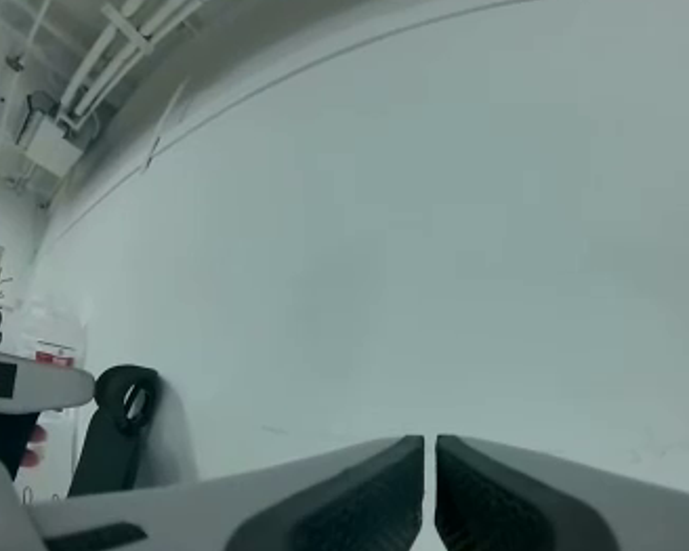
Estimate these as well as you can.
Operator: When you look at this photo, can you tell me which of the two, pixel (675,144) or pixel (431,95), is positioned farther away from the camera that took it?
Robot: Pixel (431,95)
Operator: When you look at this photo, can you tell me which of the two, pixel (528,123) or pixel (683,293), is positioned farther away from the camera that took it?
Robot: Pixel (528,123)
Operator: Is the separation between pixel (633,125) and the camera under 90 centimetres?
Robot: Yes
